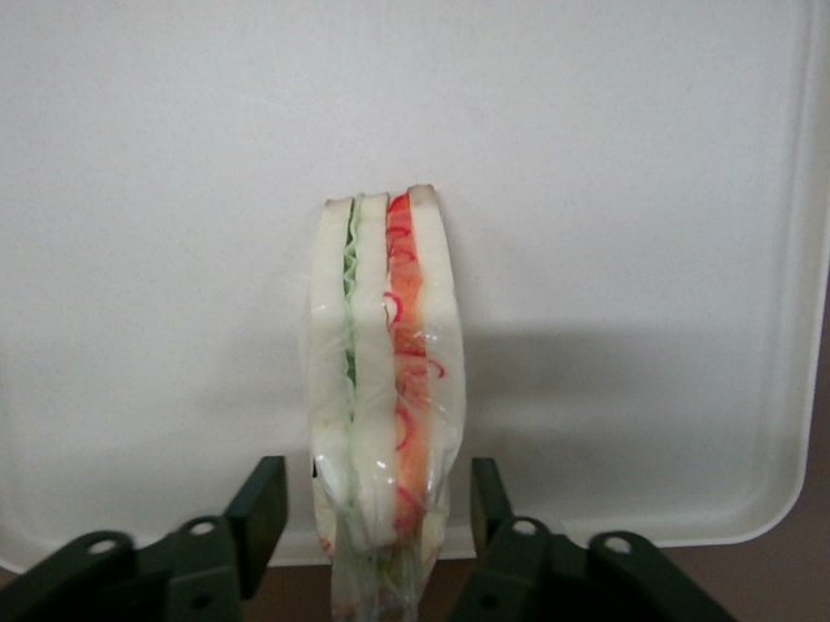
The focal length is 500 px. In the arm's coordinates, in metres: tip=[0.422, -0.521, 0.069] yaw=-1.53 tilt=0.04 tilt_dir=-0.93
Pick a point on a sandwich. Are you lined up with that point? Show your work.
Sandwich: pixel (384, 364)
Going straight down, the gripper lands at: (381, 478)
Offset right in the picture ≈ 0.002 m
Offset up in the picture ≈ 0.040 m
Picture right, in the arm's axes = (cos(yaw), sin(yaw)) = (cos(-1.53), sin(-1.53)) = (0.041, -0.999)
Picture up, in the arm's axes = (-sin(yaw), cos(yaw)) = (0.999, 0.041)
Move = offset right * picture right + offset up * picture up = 0.002 * (0.041, -0.999) + 0.040 * (0.999, 0.041) = (0.040, 0.000) m
Target = tip + move = (0.422, -0.521) + (0.040, 0.000) = (0.462, -0.521) m
Distance to move = sqrt(0.040^2 + 0.000^2) = 0.040 m
Lined up (within 0.02 m)? 0.040 >= 0.02, so no
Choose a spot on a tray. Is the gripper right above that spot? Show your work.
Tray: pixel (195, 195)
Going straight down, the gripper lands at: (381, 478)
Offset right in the picture ≈ -0.077 m
Offset up in the picture ≈ 0.097 m
Picture right, in the arm's axes = (cos(yaw), sin(yaw)) = (cos(-1.53), sin(-1.53)) = (0.041, -0.999)
Picture up, in the arm's axes = (-sin(yaw), cos(yaw)) = (0.999, 0.041)
Move = offset right * picture right + offset up * picture up = -0.077 * (0.041, -0.999) + 0.097 * (0.999, 0.041) = (0.094, 0.081) m
Target = tip + move = (0.422, -0.521) + (0.094, 0.081) = (0.516, -0.440) m
Distance to move = sqrt(0.094^2 + 0.081^2) = 0.124 m
Lined up (within 0.02 m)? 0.124 >= 0.02, so no
